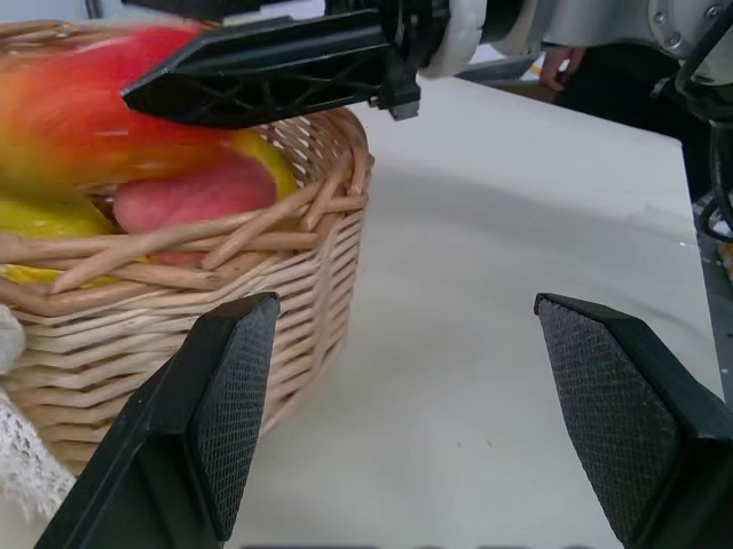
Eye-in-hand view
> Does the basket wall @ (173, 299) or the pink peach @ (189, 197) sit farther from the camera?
The pink peach
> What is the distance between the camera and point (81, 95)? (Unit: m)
Approximately 0.136 metres
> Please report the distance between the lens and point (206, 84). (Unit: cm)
Approximately 12.1 centimetres
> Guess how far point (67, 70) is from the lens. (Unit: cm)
Approximately 13.6 centimetres
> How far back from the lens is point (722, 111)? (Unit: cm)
Approximately 19.7 centimetres
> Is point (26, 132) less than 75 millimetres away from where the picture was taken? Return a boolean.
False
